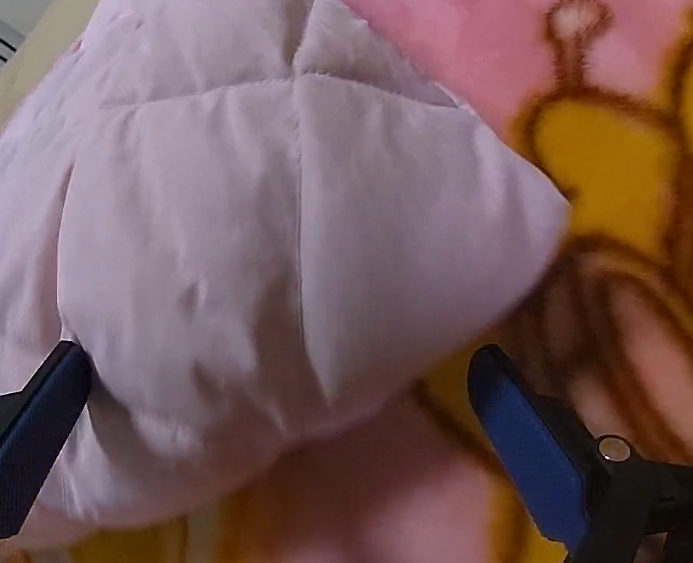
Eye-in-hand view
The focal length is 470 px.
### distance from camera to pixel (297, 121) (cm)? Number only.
8.2

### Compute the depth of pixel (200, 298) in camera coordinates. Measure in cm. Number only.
8.6

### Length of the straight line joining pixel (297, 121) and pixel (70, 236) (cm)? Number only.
6.3

